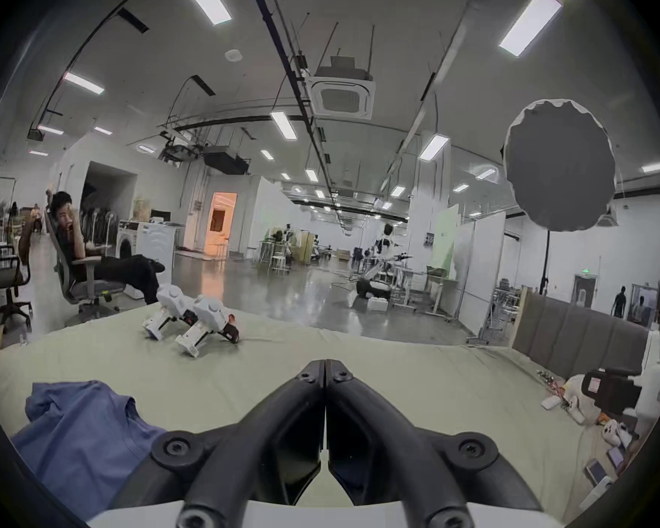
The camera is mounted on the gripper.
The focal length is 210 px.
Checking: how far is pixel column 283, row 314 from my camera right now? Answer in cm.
258.7 centimeters

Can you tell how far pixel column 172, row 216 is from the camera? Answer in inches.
232.2 inches

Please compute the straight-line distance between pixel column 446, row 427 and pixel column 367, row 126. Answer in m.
7.142 meters

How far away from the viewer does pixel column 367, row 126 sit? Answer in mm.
5675 millimeters

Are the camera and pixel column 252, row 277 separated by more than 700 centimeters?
nope

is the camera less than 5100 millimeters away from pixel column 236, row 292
yep

